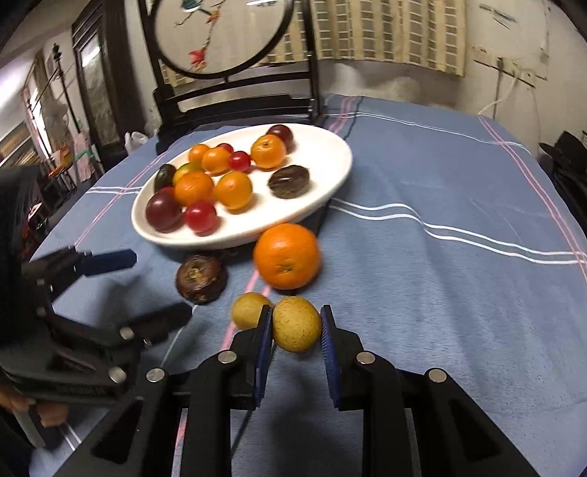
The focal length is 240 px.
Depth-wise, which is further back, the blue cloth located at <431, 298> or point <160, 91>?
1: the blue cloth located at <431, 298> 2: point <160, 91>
2: point <160, 91>
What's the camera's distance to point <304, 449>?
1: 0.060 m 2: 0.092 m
2: 0.092 m
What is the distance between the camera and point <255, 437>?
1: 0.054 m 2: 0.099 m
2: 0.099 m
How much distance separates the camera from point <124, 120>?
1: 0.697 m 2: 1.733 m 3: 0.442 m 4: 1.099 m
4: 1.099 m
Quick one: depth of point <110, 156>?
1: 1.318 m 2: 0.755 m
1: 1.318 m
